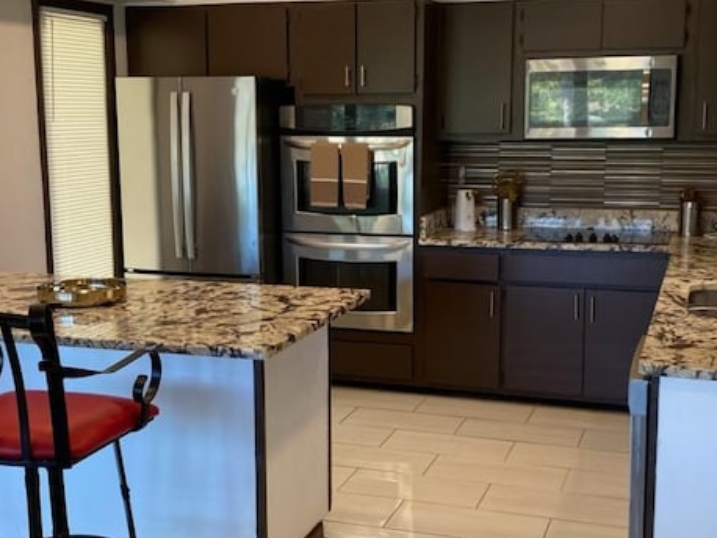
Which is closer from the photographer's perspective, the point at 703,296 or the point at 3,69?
the point at 703,296

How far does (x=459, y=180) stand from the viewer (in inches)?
223

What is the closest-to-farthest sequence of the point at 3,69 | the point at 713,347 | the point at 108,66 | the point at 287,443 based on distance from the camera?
the point at 713,347 → the point at 287,443 → the point at 3,69 → the point at 108,66

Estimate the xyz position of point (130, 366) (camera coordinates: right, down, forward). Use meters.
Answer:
(-0.69, 0.30, 3.01)

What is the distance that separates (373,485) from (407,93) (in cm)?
211

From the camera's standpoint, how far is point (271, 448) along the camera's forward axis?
2.96m

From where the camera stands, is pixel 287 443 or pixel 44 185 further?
pixel 44 185

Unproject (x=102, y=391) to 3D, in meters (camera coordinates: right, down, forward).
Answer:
(-0.79, 0.38, 3.06)

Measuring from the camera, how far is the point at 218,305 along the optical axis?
3139 millimetres

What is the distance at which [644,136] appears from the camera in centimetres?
502

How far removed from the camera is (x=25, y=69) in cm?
468

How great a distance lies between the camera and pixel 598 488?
3.95 metres

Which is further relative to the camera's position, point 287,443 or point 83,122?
point 83,122

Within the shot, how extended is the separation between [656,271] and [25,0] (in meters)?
3.25

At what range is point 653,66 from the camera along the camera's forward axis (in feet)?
16.2

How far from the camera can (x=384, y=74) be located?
5134mm

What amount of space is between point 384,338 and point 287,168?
3.43 feet

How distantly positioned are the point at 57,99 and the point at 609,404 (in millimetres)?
3155

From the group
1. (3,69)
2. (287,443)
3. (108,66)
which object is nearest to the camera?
(287,443)

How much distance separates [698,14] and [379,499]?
2863 millimetres

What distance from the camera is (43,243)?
4851mm

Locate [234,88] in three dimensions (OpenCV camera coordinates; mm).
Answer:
(-635, -922, 5079)

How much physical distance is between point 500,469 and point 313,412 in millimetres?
1202
